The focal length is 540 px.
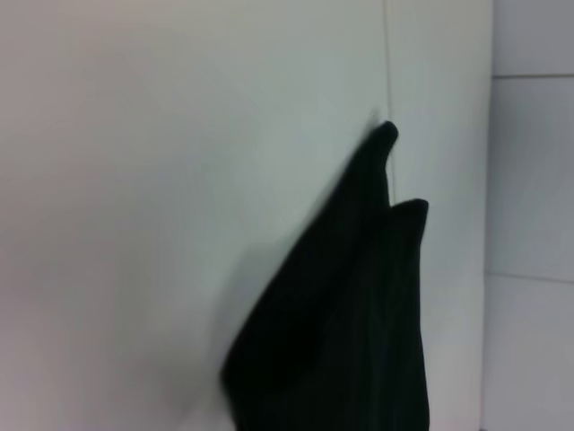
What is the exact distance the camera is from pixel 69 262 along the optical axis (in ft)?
0.40

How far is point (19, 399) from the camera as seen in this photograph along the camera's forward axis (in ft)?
0.37

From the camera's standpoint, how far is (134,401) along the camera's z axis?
0.15m

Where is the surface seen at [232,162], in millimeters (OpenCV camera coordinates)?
(-16, -19, 184)

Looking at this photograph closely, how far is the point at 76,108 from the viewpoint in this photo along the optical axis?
122 millimetres

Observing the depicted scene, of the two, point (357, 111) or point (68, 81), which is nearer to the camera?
point (68, 81)

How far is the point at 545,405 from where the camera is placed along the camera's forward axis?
1.09 m

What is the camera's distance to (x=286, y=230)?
0.23 metres

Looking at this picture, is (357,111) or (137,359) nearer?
(137,359)

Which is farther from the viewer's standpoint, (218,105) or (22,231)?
(218,105)

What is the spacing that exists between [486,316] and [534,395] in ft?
0.63

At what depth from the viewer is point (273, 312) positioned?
220mm

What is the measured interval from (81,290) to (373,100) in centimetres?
24.0

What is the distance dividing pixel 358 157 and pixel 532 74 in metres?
0.67

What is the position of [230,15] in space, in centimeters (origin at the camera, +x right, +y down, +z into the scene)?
(-1.6, -6.6, 17.7)

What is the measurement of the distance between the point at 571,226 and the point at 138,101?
3.105ft

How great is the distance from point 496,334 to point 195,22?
1.06 m

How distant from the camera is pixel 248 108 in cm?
19.2

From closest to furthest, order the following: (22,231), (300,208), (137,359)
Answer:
1. (22,231)
2. (137,359)
3. (300,208)

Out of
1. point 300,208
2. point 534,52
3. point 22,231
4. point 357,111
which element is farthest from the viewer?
point 534,52

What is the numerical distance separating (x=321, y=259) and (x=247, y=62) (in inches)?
4.15

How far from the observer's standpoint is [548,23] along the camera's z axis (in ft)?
2.65

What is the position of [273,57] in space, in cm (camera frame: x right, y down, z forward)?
(-0.3, -6.1, 20.6)
